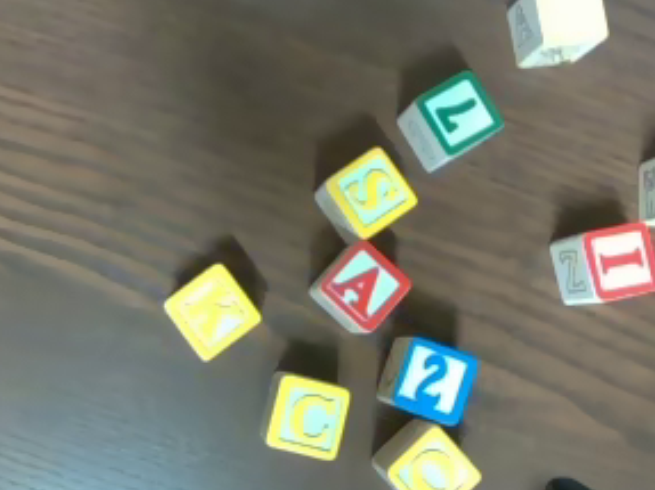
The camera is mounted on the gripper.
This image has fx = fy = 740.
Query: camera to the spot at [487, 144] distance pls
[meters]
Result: 0.364 meters
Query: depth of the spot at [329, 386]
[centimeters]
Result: 30.6 centimeters
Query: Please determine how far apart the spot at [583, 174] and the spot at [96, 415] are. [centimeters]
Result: 25.3 centimeters
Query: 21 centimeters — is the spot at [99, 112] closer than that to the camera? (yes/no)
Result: No
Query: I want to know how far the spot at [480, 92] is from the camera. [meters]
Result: 0.334 meters
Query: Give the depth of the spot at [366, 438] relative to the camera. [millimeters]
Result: 337 millimeters
